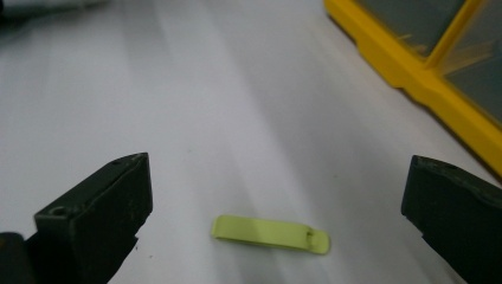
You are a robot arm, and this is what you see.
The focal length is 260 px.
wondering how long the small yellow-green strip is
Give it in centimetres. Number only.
6.8
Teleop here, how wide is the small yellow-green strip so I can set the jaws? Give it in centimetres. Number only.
1.4
